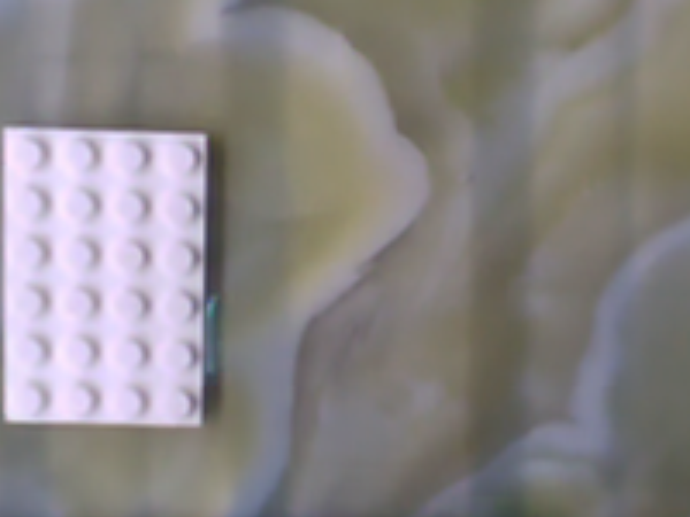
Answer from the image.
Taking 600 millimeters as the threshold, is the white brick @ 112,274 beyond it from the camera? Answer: nope
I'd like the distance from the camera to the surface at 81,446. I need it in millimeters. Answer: Estimated at 259 millimeters.
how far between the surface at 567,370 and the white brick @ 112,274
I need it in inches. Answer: About 3.0 inches.
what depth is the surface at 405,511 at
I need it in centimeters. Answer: Somewhere near 25.9 centimeters.
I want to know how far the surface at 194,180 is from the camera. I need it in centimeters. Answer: Approximately 24.7 centimeters.
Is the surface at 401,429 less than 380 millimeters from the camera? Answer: yep
